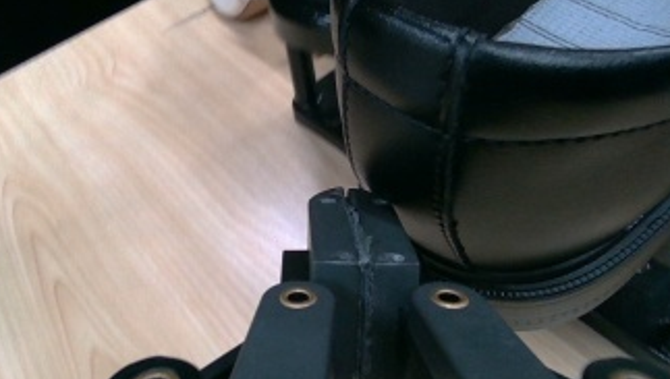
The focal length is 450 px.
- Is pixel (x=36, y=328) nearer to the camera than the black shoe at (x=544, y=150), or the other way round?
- the black shoe at (x=544, y=150)
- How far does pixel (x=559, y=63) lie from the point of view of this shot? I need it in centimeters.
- ~6.7 centimeters
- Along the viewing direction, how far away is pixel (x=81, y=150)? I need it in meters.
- ~0.337 meters
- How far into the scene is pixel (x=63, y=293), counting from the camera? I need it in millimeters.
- ~261 millimeters
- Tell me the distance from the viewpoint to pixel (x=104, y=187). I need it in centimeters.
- ~31.0 centimeters
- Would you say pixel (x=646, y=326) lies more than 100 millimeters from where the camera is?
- yes
